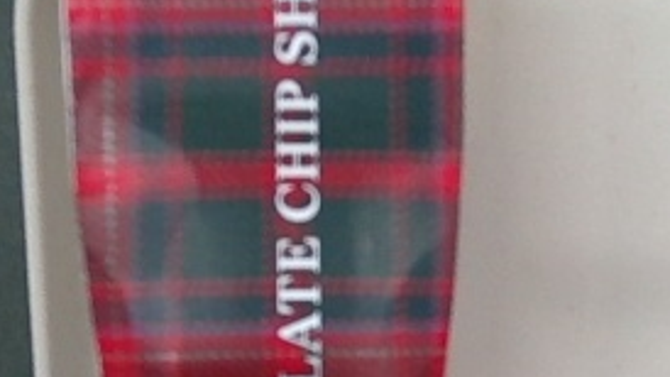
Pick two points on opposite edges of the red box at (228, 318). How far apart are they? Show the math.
Real span ≈ 2.9 cm
Opposite edges: (94, 318), (451, 318)
Span in pixels = 451 - 94 = 357 px
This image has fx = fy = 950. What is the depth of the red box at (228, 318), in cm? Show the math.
Depth = focal length * real span / span in pixels = 950 * 2.9 / 357 = 7.7 cm
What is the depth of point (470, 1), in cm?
17.4
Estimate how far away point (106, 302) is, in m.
0.075
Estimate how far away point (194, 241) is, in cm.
7.4
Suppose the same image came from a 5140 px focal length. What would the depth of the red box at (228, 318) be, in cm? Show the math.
Depth = focal length * real span / span in pixels = 5140 * 2.9 / 357 = 41.8 cm
